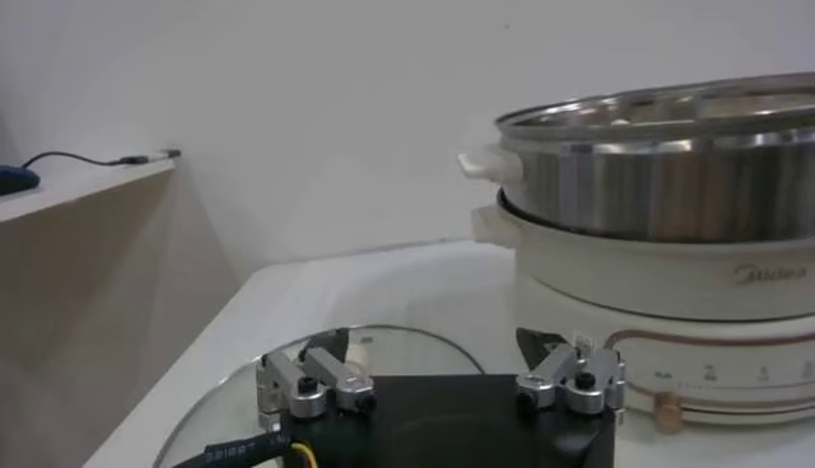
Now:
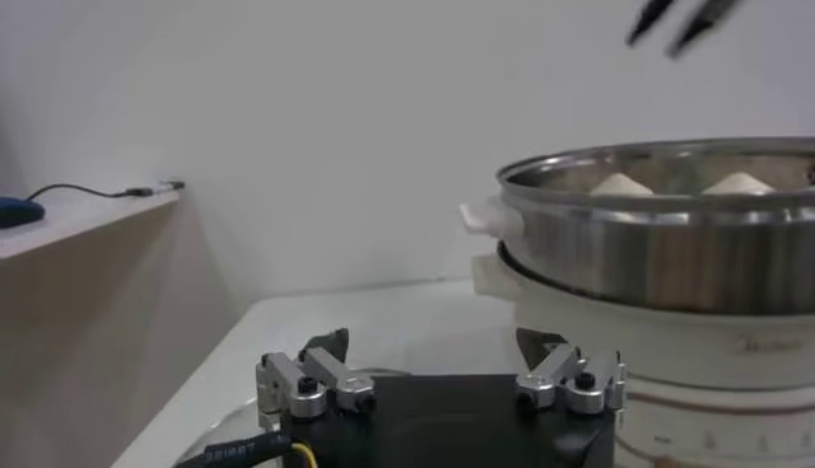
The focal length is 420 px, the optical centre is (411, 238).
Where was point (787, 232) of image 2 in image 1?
[795, 152]
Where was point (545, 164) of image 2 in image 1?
[545, 114]
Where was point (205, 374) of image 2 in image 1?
[209, 337]
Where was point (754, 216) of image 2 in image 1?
[760, 138]
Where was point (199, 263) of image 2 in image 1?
[198, 232]
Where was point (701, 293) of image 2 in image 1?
[704, 222]
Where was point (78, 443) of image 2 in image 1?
[91, 412]
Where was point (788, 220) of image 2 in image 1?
[796, 141]
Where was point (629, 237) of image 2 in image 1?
[630, 168]
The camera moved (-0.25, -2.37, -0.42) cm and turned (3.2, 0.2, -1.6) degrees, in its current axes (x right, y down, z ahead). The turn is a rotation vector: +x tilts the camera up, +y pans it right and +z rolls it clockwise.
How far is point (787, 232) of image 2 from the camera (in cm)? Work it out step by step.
In image 1: (795, 152)
Lens distortion: small
Without the rotation = (795, 152) rotated by (-3.2, -0.2, 1.6) degrees = (791, 187)
Shift in y = 187 - 232 = -45 px
Pixels from centre = 187 - 238 = -51 px
Depth = (focal length * move down - pixels from centre * move ahead) / shift = (420 * (-2.37) - (-51) * (-0.42)) / (-45) = (-995.4 - 21.42) / (-45) = -1016.82 / (-45) = 22.6 cm
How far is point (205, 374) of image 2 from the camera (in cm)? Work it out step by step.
In image 1: (209, 337)
Lens distortion: small
Without the rotation = (209, 337) rotated by (-3.2, -0.2, 1.6) degrees = (201, 356)
Shift in y = 356 - 374 = -18 px
Pixels from centre = 356 - 238 = 118 px
Depth = (focal length * move down - pixels from centre * move ahead) / shift = (420 * (-2.37) - 118 * (-0.42)) / (-18) = (-995.4 - (-49.56)) / (-18) = -945.84 / (-18) = 52.5 cm
